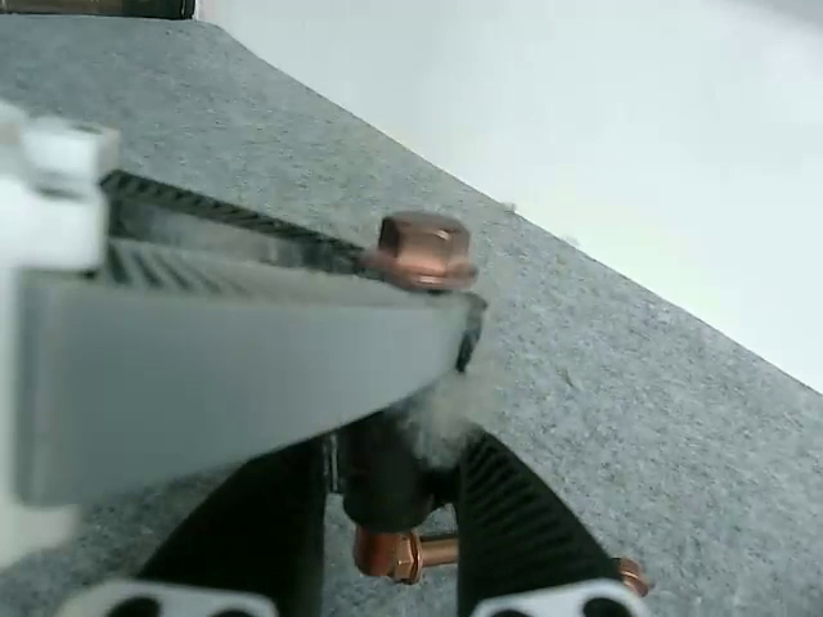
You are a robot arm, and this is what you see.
(1) What's the minimum gripper opening that fits around the threaded copper bolt at pixel x=421, y=251 (centimetres)? Answer in JSON.
Solution: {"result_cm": 1.6}
